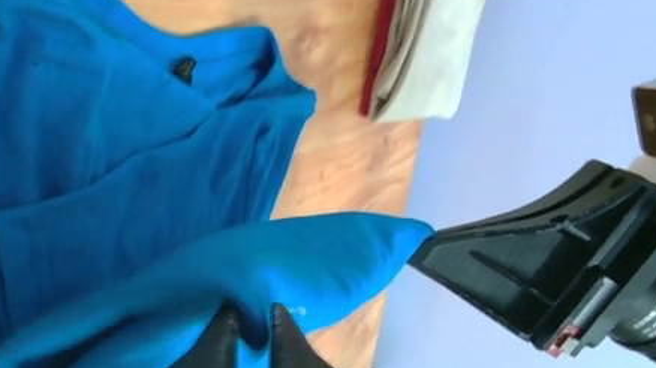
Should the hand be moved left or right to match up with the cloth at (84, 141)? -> left
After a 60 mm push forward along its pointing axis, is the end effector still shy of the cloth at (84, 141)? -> Yes.
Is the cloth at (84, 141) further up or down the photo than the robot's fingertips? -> Up.
